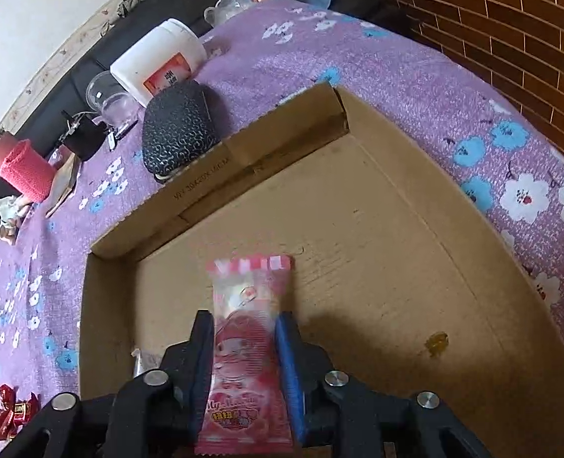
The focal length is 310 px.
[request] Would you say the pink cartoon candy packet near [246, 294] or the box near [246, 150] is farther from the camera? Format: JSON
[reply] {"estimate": "box"}
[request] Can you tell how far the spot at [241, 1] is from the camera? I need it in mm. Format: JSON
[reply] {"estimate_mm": 818}
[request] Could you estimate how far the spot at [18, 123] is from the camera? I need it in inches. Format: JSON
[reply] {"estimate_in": 45.7}
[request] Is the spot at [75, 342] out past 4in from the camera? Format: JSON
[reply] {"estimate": true}
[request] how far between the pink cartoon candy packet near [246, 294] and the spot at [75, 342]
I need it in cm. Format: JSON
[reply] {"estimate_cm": 17.7}
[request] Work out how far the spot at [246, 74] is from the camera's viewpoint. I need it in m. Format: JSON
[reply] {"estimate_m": 0.285}
